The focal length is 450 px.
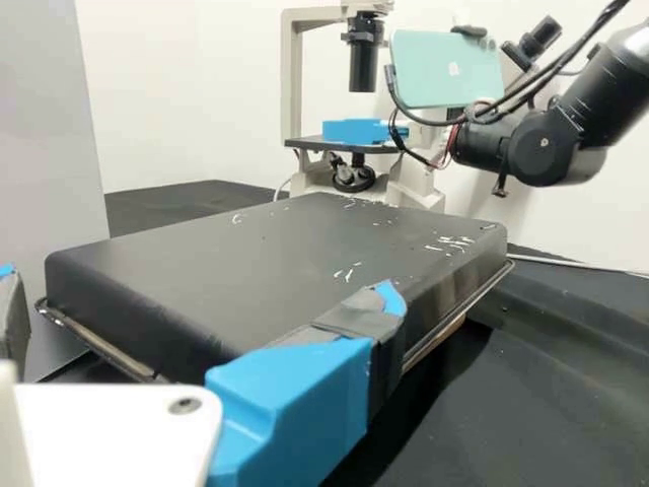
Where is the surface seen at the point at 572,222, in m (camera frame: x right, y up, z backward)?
(0.400, 0.037, -0.735)

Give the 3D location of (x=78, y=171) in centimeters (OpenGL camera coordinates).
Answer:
(-20.7, 6.3, -39.1)

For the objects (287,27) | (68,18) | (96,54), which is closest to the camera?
(68,18)

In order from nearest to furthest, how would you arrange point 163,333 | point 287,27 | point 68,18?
point 163,333 → point 68,18 → point 287,27

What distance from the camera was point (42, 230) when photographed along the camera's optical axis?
0.370m

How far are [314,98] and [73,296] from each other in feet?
2.623

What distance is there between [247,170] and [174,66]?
30.3cm

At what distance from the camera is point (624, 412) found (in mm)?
320

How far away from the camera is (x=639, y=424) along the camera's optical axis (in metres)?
0.307

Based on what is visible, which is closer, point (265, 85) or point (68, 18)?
point (68, 18)

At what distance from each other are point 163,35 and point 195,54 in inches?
3.59

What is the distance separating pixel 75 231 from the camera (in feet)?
1.296

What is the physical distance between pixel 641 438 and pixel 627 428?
0.011 m

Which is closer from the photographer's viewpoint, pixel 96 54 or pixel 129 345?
pixel 129 345

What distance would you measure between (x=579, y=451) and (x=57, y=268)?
1.218ft

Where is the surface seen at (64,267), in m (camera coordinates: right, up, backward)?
(-0.184, -0.015, -0.328)

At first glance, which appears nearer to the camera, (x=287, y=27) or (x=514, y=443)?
(x=514, y=443)

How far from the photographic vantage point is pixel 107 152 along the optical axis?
1.058 m

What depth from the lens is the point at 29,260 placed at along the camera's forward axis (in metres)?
0.365

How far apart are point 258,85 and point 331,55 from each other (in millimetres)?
217

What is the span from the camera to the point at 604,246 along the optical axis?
0.715 meters

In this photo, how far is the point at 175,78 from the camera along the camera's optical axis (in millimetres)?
1140

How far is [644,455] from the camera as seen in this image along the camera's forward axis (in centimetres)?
28.0
